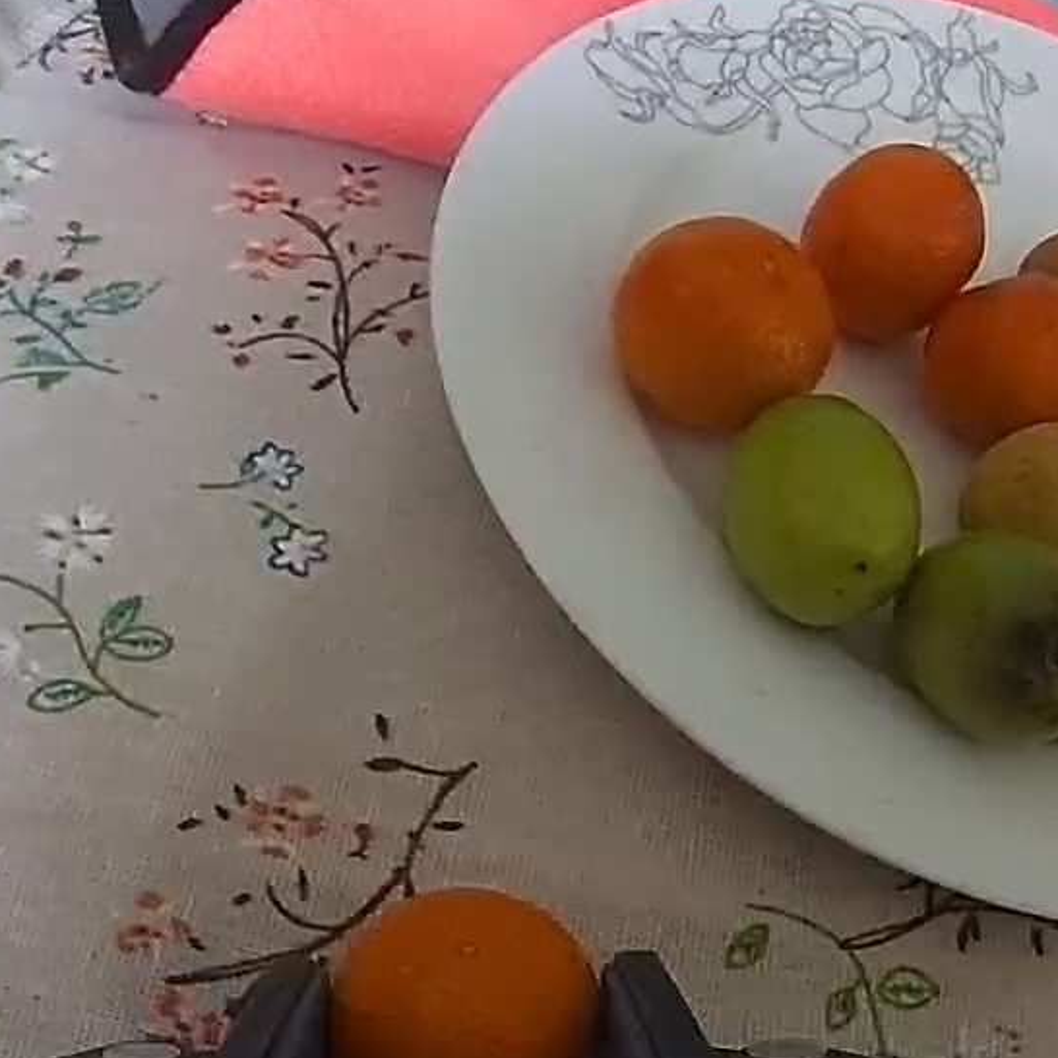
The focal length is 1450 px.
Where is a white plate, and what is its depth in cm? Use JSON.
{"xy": [717, 95], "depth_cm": 25.8}
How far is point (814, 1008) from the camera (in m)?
0.179
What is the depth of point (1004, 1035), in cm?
17.9
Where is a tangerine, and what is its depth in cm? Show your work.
Pixel: (727, 322)
Opposite edges: (622, 372), (816, 267)
Size in the image = √((816 − 622)² + (372 − 267)²) = 221 px
Actual size ≈ 3.3 cm
Distance = focal length × actual size ÷ size in the image = 1450 × 3.3 ÷ 221 = 21.7 cm
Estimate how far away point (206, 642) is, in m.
0.200
